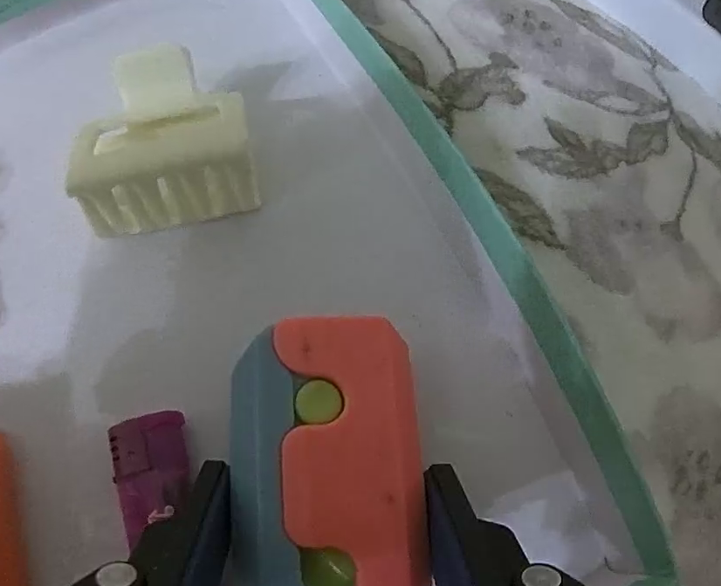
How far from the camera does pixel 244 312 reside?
0.144 meters

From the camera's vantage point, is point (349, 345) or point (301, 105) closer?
point (349, 345)

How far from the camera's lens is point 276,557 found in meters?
0.096

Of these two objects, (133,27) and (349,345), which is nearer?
(349,345)

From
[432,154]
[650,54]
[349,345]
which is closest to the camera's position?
[349,345]

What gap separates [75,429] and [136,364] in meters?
0.025

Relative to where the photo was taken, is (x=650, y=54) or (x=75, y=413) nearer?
(x=75, y=413)

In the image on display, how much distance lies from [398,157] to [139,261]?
86 millimetres

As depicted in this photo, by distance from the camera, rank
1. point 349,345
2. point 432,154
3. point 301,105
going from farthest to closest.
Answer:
point 301,105 → point 432,154 → point 349,345

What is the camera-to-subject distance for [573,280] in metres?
0.159

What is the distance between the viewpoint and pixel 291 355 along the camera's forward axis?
0.117 meters

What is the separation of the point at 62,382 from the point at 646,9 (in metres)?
0.290

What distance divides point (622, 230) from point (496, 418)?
84 mm

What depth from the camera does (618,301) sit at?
15.7 centimetres

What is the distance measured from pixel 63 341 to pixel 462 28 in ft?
0.632

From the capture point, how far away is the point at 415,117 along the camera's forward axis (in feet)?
0.486

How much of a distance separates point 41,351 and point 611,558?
17.0 cm

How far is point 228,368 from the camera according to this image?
0.449 feet

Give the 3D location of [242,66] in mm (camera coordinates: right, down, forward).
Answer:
(-42, -85, 184)

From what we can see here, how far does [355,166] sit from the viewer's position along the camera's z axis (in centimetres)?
16.7

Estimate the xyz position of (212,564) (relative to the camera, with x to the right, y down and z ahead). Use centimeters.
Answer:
(-2.7, 5.0, 8.8)

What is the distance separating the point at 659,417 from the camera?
0.142m

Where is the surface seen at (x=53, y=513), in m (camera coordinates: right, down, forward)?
(-0.081, 0.058, 0.116)
